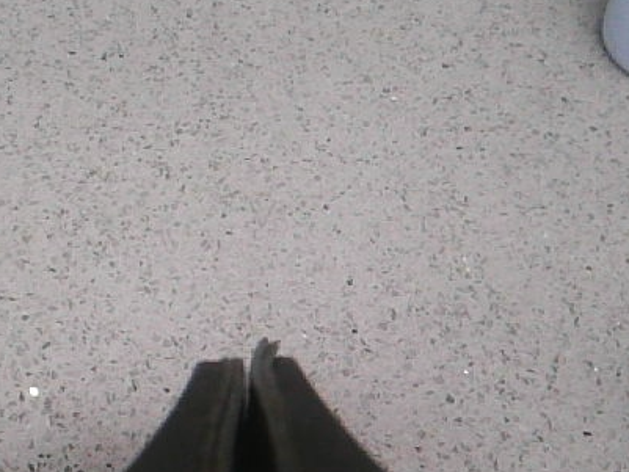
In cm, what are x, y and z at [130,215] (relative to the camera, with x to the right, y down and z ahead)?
(-7.1, -0.8, 29.2)

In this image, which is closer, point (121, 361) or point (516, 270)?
point (121, 361)

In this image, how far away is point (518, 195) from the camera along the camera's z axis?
0.324 meters

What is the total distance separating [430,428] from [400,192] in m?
0.095

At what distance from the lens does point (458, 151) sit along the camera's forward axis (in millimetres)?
329

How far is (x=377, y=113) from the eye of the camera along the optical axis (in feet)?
1.089

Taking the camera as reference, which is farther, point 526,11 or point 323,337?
point 526,11

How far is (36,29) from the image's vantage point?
1.068ft

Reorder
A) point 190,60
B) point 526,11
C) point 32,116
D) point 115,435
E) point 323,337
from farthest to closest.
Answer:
point 526,11, point 190,60, point 32,116, point 323,337, point 115,435

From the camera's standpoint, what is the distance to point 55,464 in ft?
0.810

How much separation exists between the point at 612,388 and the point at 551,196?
0.261 feet

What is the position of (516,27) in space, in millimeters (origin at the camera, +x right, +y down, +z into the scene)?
(93, -96, 367)

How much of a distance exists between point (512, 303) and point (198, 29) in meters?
0.176

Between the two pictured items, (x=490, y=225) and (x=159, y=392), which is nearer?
(x=159, y=392)

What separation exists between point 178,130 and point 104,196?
42 millimetres

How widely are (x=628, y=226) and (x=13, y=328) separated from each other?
0.242 metres

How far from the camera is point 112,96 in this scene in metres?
0.315

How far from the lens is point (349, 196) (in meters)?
0.311

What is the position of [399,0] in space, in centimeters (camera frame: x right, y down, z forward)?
(3.9, -11.0, 36.4)

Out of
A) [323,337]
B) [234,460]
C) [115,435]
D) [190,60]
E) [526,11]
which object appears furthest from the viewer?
[526,11]

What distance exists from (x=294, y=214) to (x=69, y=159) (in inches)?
3.62

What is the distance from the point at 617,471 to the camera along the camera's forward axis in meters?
0.277

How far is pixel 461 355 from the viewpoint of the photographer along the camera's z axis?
0.287 metres
